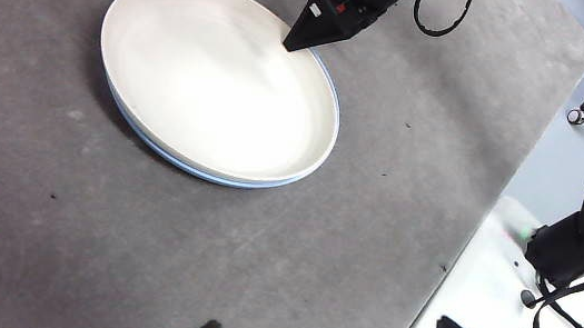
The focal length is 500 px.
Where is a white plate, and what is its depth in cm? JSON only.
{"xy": [217, 78], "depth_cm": 44.6}
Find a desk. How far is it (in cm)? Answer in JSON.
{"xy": [302, 279], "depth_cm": 40.4}
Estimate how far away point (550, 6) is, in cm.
84.2
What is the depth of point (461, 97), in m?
0.61
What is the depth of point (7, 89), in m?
0.36
